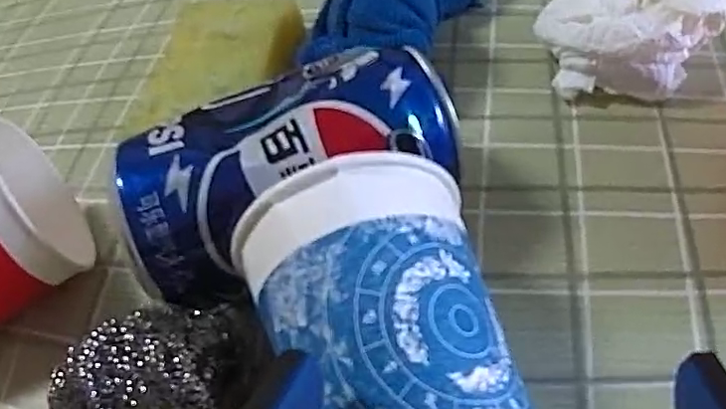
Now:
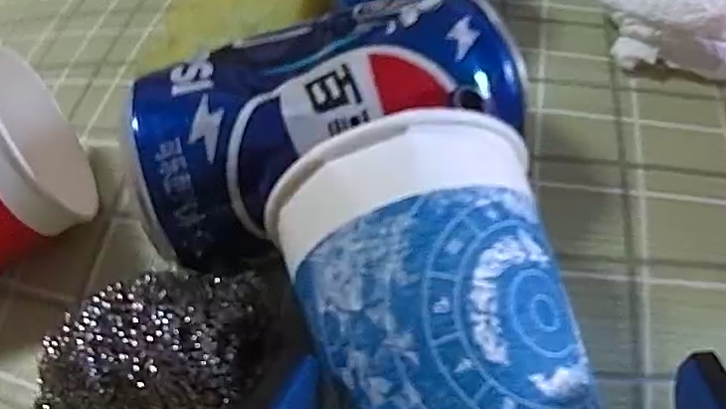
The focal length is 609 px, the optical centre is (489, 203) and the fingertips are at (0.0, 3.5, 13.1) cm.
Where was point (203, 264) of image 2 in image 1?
[184, 299]
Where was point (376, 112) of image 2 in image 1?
[320, 159]
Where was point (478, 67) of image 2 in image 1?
[411, 112]
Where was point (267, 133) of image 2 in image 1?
[229, 184]
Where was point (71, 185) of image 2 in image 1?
[71, 239]
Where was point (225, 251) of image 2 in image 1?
[203, 288]
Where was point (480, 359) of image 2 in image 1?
[404, 360]
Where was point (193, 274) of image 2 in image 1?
[176, 308]
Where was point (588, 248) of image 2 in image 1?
[530, 267]
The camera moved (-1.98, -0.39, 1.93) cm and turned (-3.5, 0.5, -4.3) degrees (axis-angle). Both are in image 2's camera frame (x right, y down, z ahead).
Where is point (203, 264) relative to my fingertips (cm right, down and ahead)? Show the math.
Same point in image 1: (184, 299)
Lens distortion: too large to triangulate
Depth ≈ 14.5 cm
Right of the camera ≈ -7.4 cm
Down from the camera ≈ 1.6 cm
From the fingertips = (right, down, depth) − fingertips = (-7.4, 1.6, 14.5) − (0.0, 3.5, 13.1) = (-7.4, -1.9, 1.4) cm
Is that point where the fingertips would close? no
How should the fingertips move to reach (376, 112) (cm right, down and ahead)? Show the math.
Same point in image 1: (320, 159)
Lens distortion: small
With the camera's turn undone = (320, 159) rotated by (3.5, -0.5, 4.3) degrees = (318, 108)
Parallax in x = 318 − 376 = -58 px
Pixels from centre = 318 − 489 = -171 px
Depth = (focal length × move right − pixels from centre × move ahead) / parallax = (609 × (-1.98) − (-171) × 1.93) / (-58) = (-1205.82 − (-330.03)) / (-58) = -875.79 / (-58) = 15.1 cm
Right of the camera = (x − centre x) × depth / focal length = (376 − 489) × 15.1 / 609 = -2.8 cm
Down from the camera = (y − centre y) × depth / focal length = (112 − 203) × 15.1 / 609 = -2.3 cm
From the fingertips = (right, down, depth) − fingertips = (-2.8, -2.3, 15.1) − (0.0, 3.5, 13.1) = (-2.8, -5.8, 2.0) cm
Is that point where the fingertips would close? no
